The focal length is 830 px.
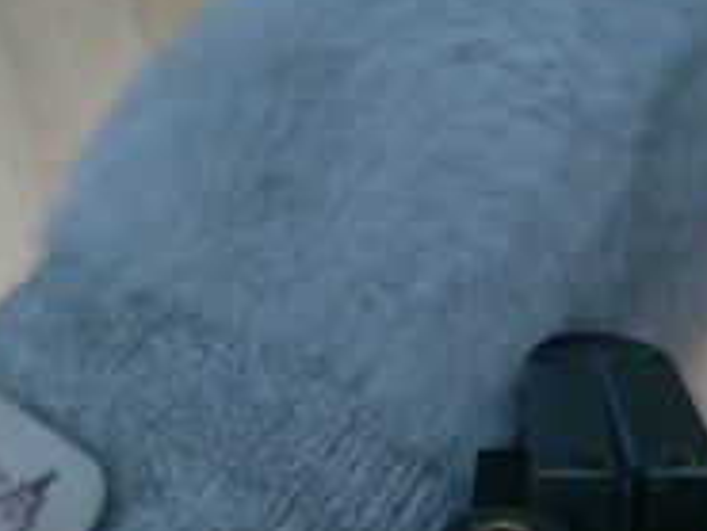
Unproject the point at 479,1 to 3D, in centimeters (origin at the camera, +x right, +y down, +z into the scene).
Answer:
(2.1, -4.4, 14.2)

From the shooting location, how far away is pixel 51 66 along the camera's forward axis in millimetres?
181

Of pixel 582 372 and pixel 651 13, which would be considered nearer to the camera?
pixel 582 372

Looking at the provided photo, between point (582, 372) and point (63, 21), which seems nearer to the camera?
point (582, 372)

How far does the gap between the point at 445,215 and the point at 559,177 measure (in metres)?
0.017

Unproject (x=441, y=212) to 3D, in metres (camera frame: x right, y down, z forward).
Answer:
(0.013, -0.007, 0.118)

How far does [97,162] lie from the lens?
155 mm

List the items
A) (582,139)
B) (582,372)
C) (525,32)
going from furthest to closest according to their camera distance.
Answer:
1. (525,32)
2. (582,139)
3. (582,372)

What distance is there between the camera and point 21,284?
14.8cm

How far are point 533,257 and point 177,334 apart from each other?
51mm

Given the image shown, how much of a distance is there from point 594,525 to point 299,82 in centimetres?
9.5

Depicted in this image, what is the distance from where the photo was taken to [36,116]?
176 millimetres

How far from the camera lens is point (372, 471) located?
0.101 meters

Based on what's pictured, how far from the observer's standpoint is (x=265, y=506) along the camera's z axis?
10.2cm

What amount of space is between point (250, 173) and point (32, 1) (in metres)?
0.083

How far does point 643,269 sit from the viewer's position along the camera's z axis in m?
0.107

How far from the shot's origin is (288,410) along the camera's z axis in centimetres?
10.9

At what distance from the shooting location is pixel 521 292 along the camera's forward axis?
106 mm

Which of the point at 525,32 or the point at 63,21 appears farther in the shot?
the point at 63,21

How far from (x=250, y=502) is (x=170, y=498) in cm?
1.1

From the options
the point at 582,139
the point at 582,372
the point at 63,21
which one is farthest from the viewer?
the point at 63,21

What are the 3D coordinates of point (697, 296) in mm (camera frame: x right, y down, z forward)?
(46, 4, 105)

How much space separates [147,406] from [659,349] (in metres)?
0.068
